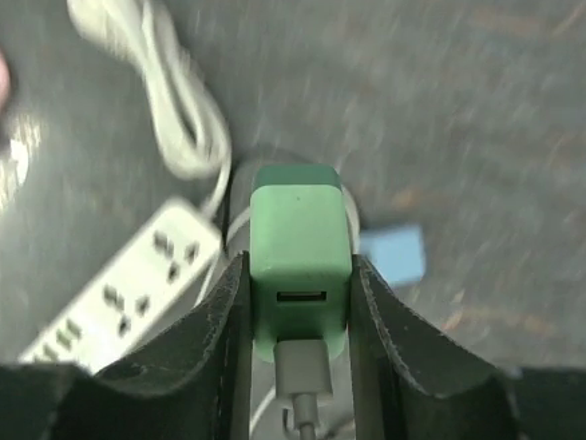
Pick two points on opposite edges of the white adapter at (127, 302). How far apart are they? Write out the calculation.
Real size ≈ 5.3 cm
Opposite edges: (97, 274), (153, 327)
Size in the image = √((153 − 97)² + (327 − 274)²) = 77 px
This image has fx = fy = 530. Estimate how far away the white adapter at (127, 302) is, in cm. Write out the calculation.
Distance = focal length × real size / size in the image = 530 × 5.3 / 77 = 36.5 cm
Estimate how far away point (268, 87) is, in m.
0.406
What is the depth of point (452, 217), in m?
0.441
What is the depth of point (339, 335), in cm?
13.5
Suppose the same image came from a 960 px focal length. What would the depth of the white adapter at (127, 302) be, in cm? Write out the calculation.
Distance = focal length × real size / size in the image = 960 × 5.3 / 77 = 66.1 cm
